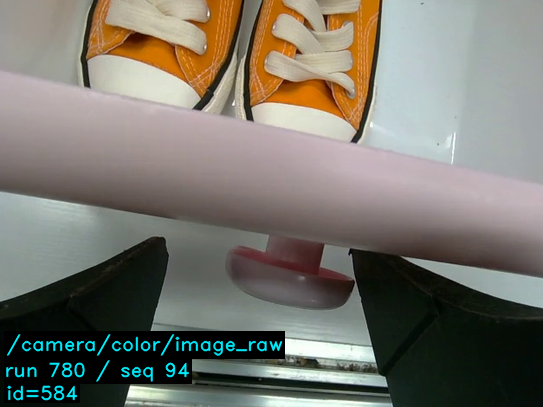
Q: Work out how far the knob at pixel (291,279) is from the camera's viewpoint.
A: Approx. 12.1 centimeters.
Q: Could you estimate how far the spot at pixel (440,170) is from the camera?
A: Approx. 8.1 centimeters.
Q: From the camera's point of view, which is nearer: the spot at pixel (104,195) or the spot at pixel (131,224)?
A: The spot at pixel (104,195).
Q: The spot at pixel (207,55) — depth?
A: Approx. 18.2 centimeters.
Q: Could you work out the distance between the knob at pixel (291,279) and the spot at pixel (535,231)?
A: Approx. 7.3 centimeters.
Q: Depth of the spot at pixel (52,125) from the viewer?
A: Approx. 6.9 centimeters.
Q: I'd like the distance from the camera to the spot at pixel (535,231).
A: Approx. 8.1 centimeters.
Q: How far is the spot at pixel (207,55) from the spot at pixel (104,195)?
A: Approx. 13.2 centimeters.
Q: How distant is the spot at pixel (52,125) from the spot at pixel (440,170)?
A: Approx. 8.7 centimeters.
